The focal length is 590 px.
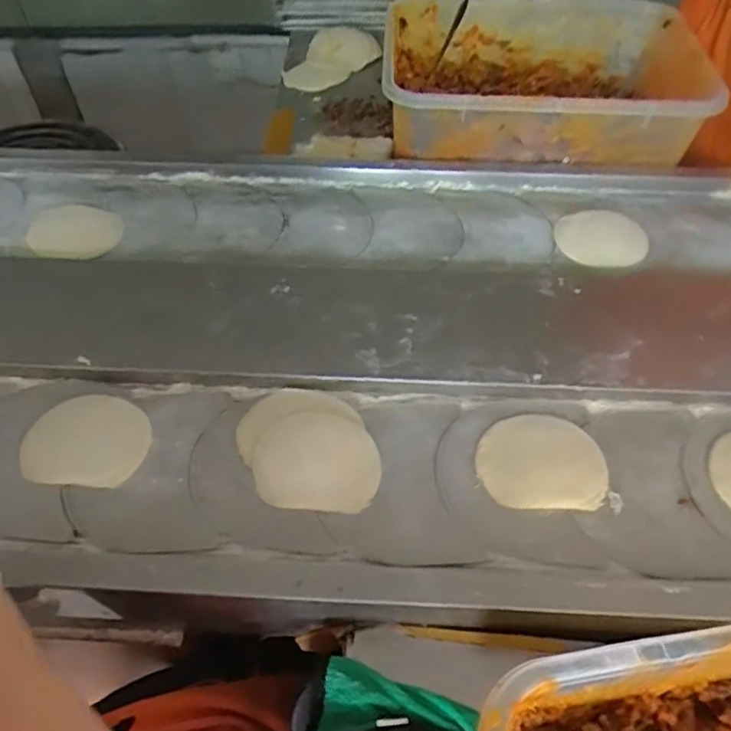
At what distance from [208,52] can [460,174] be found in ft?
4.881

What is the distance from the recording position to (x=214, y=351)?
0.561 meters

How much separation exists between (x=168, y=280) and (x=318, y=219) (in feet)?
0.558

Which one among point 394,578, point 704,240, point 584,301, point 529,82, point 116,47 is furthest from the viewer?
point 116,47

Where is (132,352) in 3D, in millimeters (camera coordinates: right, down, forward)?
(-219, -13, 558)

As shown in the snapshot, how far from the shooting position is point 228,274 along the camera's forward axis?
596mm

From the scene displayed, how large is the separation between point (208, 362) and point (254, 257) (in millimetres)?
126

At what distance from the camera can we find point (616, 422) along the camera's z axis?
19.77 inches

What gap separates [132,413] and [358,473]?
0.650ft

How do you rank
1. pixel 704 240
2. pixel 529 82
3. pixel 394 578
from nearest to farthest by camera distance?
pixel 394 578 < pixel 704 240 < pixel 529 82

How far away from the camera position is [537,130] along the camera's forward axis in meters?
0.677

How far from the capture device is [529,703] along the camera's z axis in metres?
0.298

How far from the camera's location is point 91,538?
452mm

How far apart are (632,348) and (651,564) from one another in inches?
7.53

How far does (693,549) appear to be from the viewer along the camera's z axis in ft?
1.447

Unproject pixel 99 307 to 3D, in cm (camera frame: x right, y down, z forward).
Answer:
(-24.3, -5.3, 54.2)

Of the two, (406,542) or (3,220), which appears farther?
(3,220)

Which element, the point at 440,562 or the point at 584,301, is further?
the point at 584,301

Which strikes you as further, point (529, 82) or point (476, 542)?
point (529, 82)

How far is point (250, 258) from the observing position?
0.613 meters

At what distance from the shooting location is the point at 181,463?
1.558 ft

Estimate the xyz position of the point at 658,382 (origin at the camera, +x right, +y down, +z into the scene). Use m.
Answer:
(0.254, 0.015, 0.515)

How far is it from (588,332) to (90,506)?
1.467 ft
